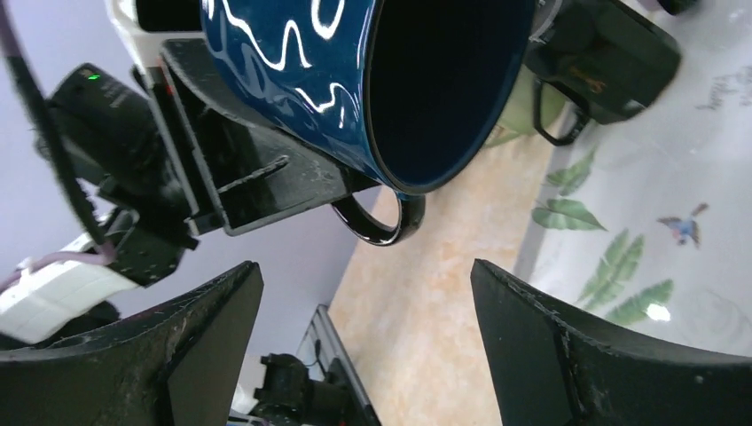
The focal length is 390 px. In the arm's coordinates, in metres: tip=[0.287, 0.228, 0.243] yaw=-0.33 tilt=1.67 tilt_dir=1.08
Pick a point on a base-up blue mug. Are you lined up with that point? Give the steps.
Base-up blue mug: pixel (379, 77)
Going straight down, the gripper lands at: (686, 406)
Offset right in the image ≈ 0.048 m (measured parallel to the ground, though from here the point appears left of the landing spot)
Offset up in the image ≈ 0.061 m
Image right, in the arm's axes = (cos(yaw), sin(yaw)) = (cos(-0.33), sin(-0.33)) = (0.946, -0.324)
Image up, in the arm's axes = (-sin(yaw), cos(yaw)) = (0.324, 0.946)
Move = offset right × image right + offset up × image up = 0.048 × (0.946, -0.324) + 0.061 × (0.324, 0.946) = (0.065, 0.042) m
New position = tip + move = (0.287, 0.228) + (0.065, 0.042) = (0.352, 0.270) m
Length of the move = √(0.065² + 0.042²) = 0.077 m
Lined up (within 0.02 m)? 0.077 ≥ 0.02, so no
